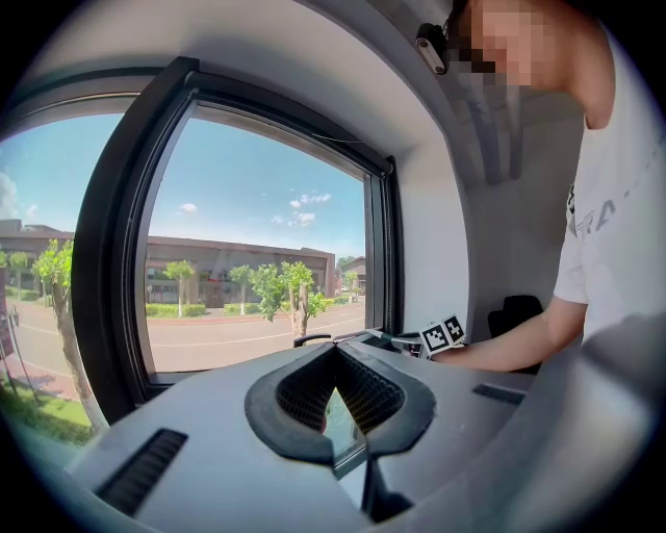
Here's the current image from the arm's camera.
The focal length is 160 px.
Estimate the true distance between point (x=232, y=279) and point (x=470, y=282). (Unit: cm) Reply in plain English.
The straight-line distance between point (x=232, y=279) and point (x=470, y=282) is 74.8 cm.
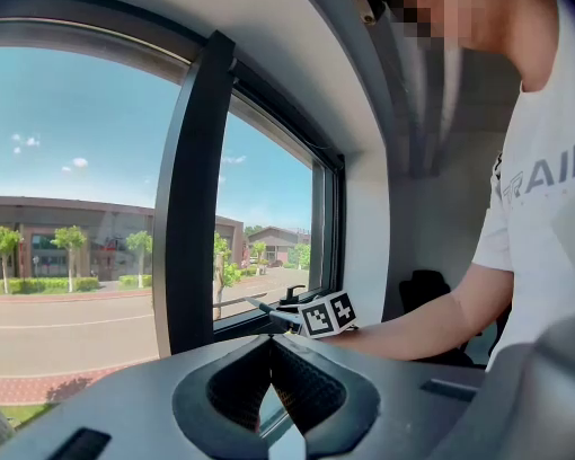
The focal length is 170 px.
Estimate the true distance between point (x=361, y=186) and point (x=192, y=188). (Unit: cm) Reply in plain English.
The straight-line distance between point (x=361, y=186) and point (x=192, y=188) is 96.7 cm.
